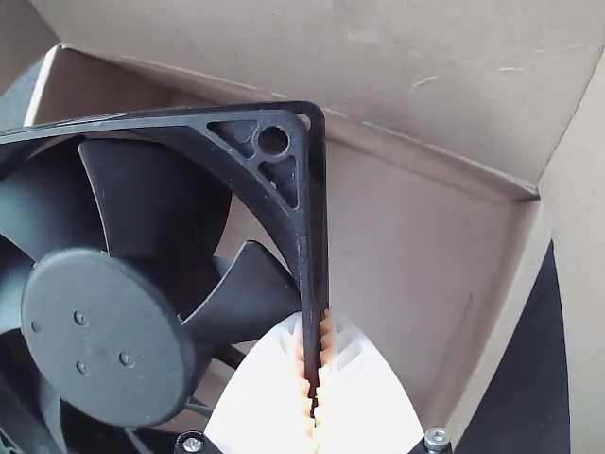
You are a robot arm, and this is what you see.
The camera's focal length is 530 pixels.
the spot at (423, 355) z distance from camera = 21.3 cm
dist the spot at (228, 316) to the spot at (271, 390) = 2.9 cm
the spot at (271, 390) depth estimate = 11.4 cm
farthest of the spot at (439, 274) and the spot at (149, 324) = the spot at (439, 274)
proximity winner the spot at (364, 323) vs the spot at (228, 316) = the spot at (228, 316)
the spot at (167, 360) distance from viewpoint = 12.8 cm
